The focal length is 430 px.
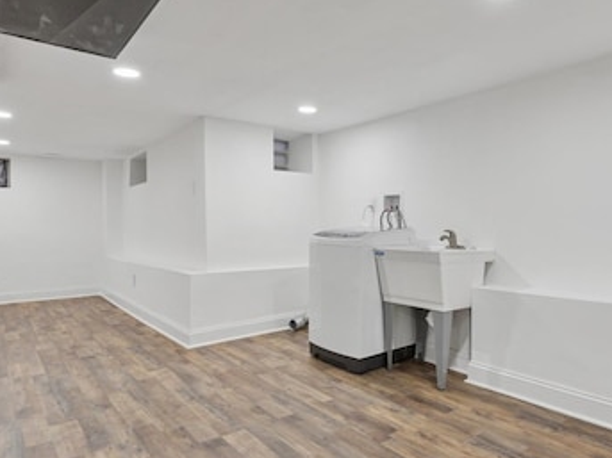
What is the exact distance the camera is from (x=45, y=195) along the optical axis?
269 inches

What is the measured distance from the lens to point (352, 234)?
3306 millimetres

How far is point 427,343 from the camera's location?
11.1 ft

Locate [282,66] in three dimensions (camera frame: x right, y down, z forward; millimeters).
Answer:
(-117, -1033, 2764)

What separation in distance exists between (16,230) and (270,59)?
562cm

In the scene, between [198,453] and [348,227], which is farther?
[348,227]

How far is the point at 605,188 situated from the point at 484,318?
1.12 meters

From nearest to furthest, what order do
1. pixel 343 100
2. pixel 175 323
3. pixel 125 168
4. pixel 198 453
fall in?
pixel 198 453
pixel 343 100
pixel 175 323
pixel 125 168

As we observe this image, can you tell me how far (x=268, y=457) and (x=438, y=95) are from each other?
2704mm

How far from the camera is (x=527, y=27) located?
2045 millimetres

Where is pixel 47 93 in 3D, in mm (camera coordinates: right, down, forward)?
(-1864, -1007, 3477)

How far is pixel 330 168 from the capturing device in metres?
4.62

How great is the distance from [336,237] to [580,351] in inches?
72.2

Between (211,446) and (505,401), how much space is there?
173 centimetres

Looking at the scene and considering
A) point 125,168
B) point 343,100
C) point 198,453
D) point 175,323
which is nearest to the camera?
point 198,453

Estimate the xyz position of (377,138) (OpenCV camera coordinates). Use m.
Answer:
(0.72, -0.87, 4.04)

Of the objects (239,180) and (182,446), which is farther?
(239,180)

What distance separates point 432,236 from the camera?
11.4 ft

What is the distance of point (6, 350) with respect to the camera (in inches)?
166

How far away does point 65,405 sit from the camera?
9.34ft

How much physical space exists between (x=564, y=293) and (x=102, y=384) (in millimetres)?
3159

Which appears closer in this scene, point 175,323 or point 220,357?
point 220,357

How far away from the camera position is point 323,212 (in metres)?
4.75
